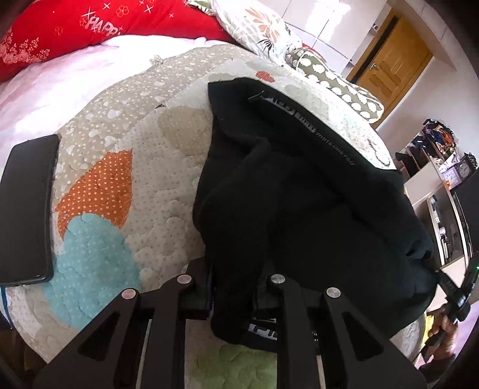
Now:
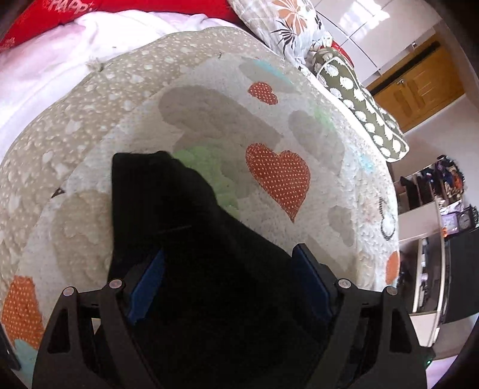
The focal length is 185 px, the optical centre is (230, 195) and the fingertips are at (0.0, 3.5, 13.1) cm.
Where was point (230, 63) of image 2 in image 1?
[239, 62]
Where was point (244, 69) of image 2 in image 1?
[249, 65]
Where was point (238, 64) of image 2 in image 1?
[245, 62]
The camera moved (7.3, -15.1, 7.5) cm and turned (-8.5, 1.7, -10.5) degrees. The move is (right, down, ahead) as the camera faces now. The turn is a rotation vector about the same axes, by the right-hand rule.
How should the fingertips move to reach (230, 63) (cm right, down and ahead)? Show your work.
In image 1: (239, 62)
Lens distortion: too large to triangulate
Depth by eye ≈ 23.0 cm
Right of the camera ≈ 0.0 cm
Down from the camera ≈ -20.2 cm
Offset = (right, down, depth) − fingertips = (0.0, -20.2, 23.0) − (0.0, 3.5, 13.1) = (0.0, -23.7, 9.9) cm
If I closed now, would that point be between the fingertips? no
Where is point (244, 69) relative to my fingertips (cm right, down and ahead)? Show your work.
In image 1: (249, 65)
Lens distortion: too large to triangulate
Depth by eye ≈ 23.8 cm
Right of the camera ≈ 2.1 cm
Down from the camera ≈ -19.6 cm
Offset = (right, down, depth) − fingertips = (2.1, -19.6, 23.8) − (0.0, 3.5, 13.1) = (2.1, -23.1, 10.7) cm
If I closed now, would that point be between the fingertips? no
